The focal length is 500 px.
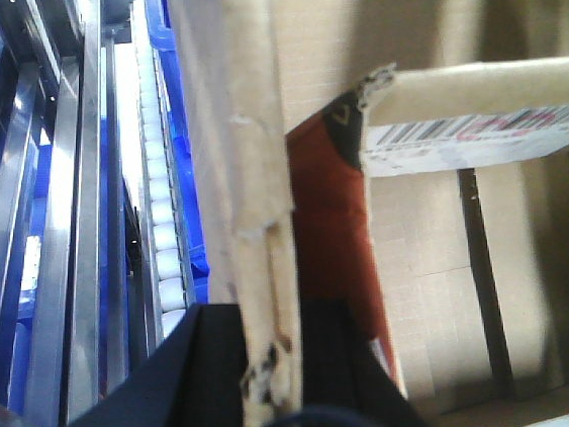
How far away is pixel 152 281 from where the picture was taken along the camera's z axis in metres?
0.498

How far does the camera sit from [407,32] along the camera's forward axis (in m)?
0.302

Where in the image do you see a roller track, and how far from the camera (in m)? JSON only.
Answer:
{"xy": [161, 224], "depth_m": 0.530}

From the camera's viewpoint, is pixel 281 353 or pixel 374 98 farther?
pixel 374 98

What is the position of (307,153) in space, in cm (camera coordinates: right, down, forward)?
(0.5, -1.4, 11.5)

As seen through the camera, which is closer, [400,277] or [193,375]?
[193,375]

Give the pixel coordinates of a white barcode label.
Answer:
[473, 137]

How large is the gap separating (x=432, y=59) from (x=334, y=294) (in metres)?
0.236

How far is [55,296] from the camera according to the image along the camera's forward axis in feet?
1.474

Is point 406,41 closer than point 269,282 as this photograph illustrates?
No

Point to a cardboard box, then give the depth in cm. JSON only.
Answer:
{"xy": [252, 172], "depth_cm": 7.9}

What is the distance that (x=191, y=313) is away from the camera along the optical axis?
0.098 metres

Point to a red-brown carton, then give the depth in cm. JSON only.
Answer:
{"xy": [326, 202], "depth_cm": 11.1}

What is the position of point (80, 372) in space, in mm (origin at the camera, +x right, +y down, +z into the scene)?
(-169, 132, 415)

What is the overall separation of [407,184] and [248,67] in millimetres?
225

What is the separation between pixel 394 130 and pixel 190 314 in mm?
82

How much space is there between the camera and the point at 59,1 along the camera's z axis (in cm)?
68.6

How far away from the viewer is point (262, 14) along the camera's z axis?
0.076 metres

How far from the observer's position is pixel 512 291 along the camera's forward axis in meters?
0.295

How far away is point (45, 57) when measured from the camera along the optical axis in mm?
671
